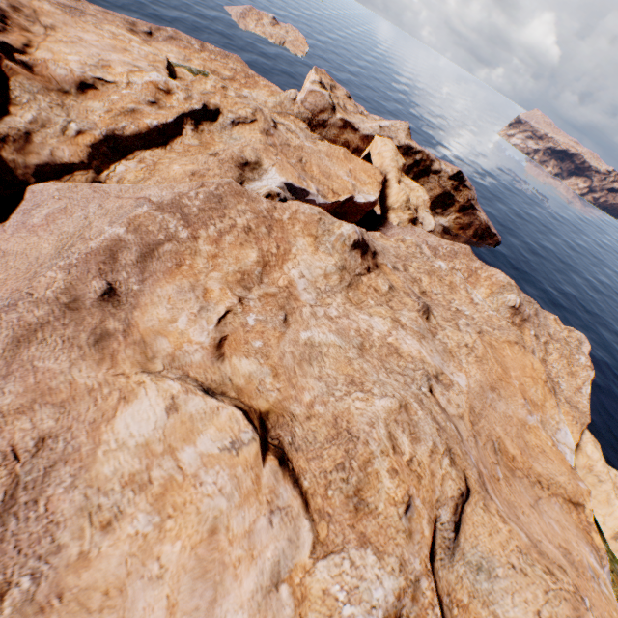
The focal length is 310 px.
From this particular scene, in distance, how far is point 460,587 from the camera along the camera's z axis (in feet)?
48.9

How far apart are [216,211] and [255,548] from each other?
20173 mm

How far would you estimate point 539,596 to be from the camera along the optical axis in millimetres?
14617

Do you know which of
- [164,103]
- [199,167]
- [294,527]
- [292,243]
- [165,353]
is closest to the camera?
[294,527]

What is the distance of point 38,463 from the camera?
35.1 feet

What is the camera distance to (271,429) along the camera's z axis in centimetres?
1596

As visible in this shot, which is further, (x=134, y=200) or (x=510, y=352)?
(x=510, y=352)

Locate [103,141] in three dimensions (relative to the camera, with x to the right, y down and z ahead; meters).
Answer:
(-16.85, -13.76, 25.38)

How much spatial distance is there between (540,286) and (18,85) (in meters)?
86.1

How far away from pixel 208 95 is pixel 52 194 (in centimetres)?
2197

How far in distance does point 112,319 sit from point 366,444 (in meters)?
14.1

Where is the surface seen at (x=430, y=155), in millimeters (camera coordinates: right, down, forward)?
(23458, -29626, 59812)

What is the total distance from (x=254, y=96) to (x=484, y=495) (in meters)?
60.4

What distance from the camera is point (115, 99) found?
2850 centimetres

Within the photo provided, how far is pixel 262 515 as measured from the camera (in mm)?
12633

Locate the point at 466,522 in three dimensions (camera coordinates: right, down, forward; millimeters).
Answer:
(8207, 11118, 16062)

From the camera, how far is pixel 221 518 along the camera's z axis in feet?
39.4

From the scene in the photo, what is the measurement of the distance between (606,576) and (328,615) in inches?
700

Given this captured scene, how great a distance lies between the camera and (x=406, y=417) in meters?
17.0

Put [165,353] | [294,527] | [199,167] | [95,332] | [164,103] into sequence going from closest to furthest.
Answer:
[294,527] < [95,332] < [165,353] < [199,167] < [164,103]

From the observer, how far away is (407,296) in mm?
28000

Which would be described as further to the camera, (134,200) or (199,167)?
(199,167)

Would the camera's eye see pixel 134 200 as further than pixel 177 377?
Yes
